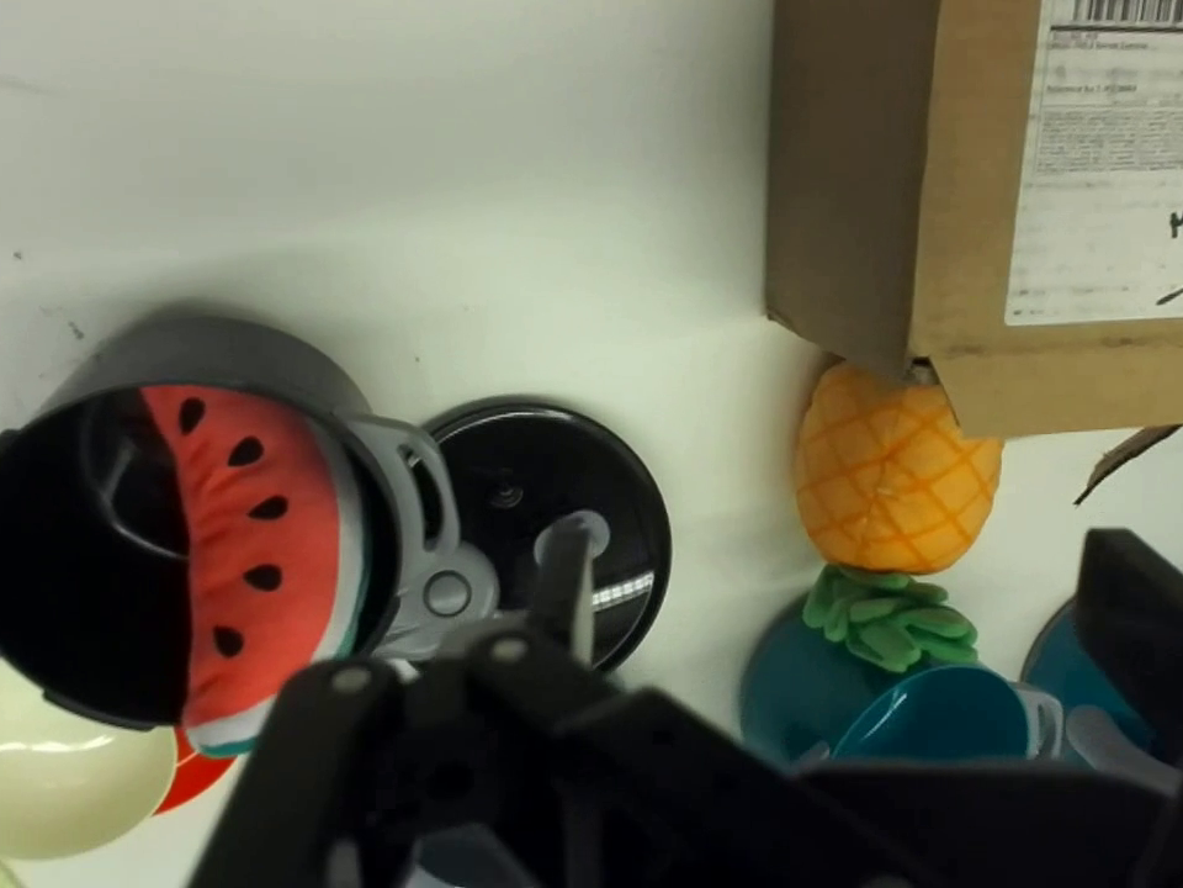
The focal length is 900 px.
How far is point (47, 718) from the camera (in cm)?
30.5
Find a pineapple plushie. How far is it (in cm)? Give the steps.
Position in the image: (895, 479)
Edge pixels: (796, 452), (992, 501)
Apparent span = sqrt((992 - 796)**2 + (501 - 452)**2) = 202 px
True span ~ 7.8 cm
Depth = focal length * true span / apparent span = 900 * 7.8 / 202 = 34.8 cm
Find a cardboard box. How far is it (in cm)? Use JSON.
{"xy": [966, 106], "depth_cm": 25.6}
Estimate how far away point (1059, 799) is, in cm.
9.1
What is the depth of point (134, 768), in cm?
31.4
